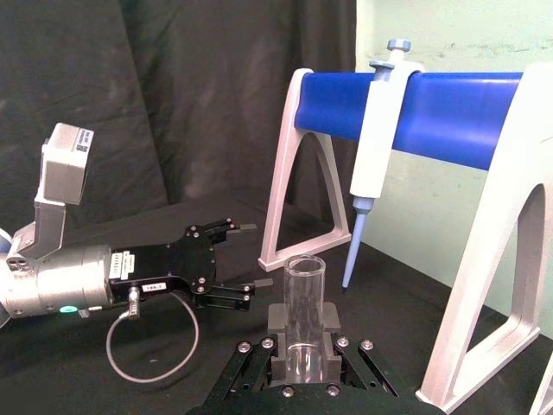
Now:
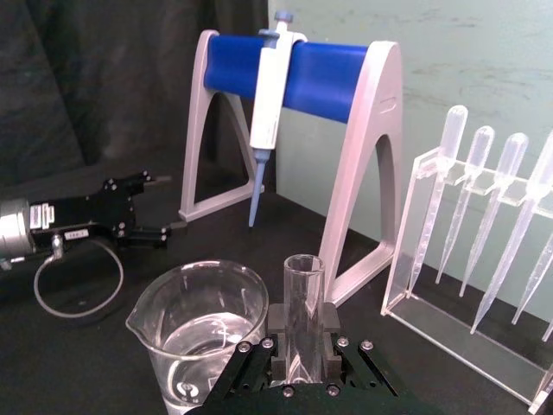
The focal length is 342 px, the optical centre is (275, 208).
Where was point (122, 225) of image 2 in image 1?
[202, 280]
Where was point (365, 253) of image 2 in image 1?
[487, 329]
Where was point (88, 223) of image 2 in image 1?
[167, 275]
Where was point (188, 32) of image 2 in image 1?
[274, 74]
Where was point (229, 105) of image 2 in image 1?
[319, 147]
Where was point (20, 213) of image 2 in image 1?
[101, 260]
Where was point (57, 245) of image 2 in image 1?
[133, 298]
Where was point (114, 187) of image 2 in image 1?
[196, 234]
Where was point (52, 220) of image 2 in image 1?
[131, 270]
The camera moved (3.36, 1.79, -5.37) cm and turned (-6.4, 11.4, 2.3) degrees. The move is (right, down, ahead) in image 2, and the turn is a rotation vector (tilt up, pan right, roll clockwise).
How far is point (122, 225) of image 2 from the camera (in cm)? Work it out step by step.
In image 1: (202, 280)
Lens distortion: small
Without the rotation = (202, 280) rotated by (6.4, -11.4, -2.3) degrees = (131, 248)
Parallax in y = 248 - 225 = 23 px
Pixels from centre = 248 - 208 = 40 px
Depth = (focal length * move down - pixels from centre * move ahead) / parallax = (342 * 1.79 - 40 * (-5.37)) / 23 = (612.18 - (-214.8)) / 23 = 826.98 / 23 = 36.0 cm
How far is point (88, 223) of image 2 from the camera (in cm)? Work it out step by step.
In image 1: (167, 275)
Lens distortion: small
Without the rotation = (167, 275) rotated by (6.4, -11.4, -2.3) degrees = (91, 246)
Parallax in y = 246 - 223 = 23 px
Pixels from centre = 246 - 208 = 38 px
Depth = (focal length * move down - pixels from centre * move ahead) / parallax = (342 * 1.79 - 38 * (-5.37)) / 23 = (612.18 - (-204.06)) / 23 = 816.24 / 23 = 35.5 cm
